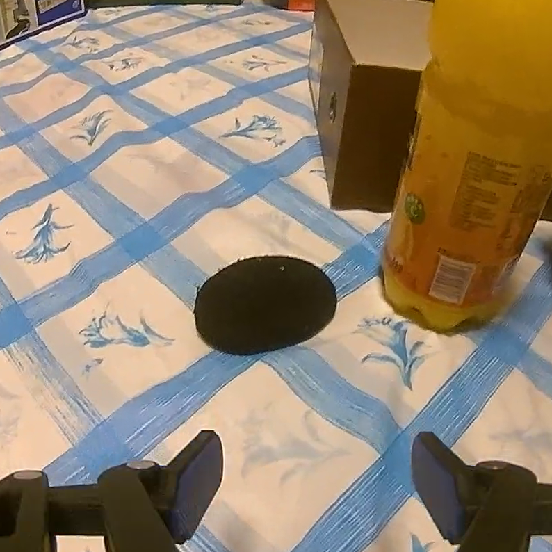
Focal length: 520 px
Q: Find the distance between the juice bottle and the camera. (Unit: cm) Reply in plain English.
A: Roughly 18.4 cm from the viewpoint.
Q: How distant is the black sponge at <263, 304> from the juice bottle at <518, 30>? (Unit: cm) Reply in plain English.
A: About 21.1 cm apart.
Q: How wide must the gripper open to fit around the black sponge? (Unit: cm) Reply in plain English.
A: I'd say 8.9 cm.
